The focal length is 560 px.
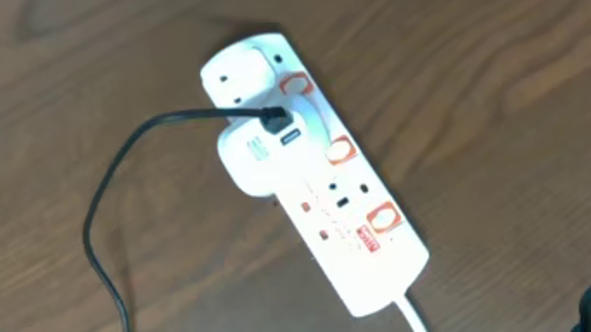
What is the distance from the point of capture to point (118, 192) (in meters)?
0.42

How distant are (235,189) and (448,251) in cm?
15.7

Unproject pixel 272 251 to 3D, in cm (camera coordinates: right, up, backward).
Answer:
(-1.7, -6.2, -40.5)

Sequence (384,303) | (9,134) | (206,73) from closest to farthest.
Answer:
(384,303)
(206,73)
(9,134)

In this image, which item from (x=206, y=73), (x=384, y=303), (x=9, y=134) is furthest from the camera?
(x=9, y=134)

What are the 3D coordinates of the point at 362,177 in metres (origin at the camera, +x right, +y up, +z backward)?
(0.045, -0.008, -0.382)

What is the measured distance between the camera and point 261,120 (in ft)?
1.15

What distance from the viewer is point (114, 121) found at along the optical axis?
42.8 cm

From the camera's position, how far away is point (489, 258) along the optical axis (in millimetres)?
390

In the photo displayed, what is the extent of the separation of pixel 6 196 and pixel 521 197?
38.5 cm

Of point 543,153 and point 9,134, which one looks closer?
point 543,153

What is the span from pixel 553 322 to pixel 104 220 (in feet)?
1.07

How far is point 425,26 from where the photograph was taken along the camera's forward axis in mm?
414

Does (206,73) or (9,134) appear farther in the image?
(9,134)

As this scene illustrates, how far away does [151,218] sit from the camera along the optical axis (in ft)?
1.36

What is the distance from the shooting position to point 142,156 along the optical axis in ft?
1.39

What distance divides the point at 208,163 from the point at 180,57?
86mm

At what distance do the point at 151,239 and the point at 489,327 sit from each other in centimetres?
24.7

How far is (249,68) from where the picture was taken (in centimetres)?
39.1

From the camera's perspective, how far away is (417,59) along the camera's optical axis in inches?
16.21

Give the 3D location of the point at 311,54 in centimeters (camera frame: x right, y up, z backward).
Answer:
(1.2, 8.3, -42.0)

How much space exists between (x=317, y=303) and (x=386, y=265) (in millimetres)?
61

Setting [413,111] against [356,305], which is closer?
[356,305]
